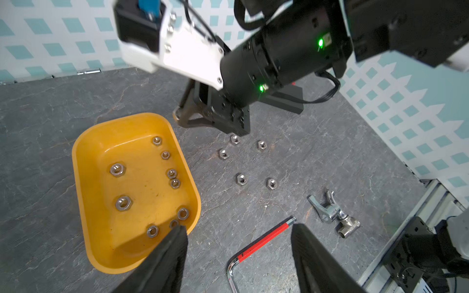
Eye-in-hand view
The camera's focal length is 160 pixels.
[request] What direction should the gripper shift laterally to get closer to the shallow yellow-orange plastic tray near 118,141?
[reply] left
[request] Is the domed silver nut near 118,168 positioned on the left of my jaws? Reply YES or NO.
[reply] YES
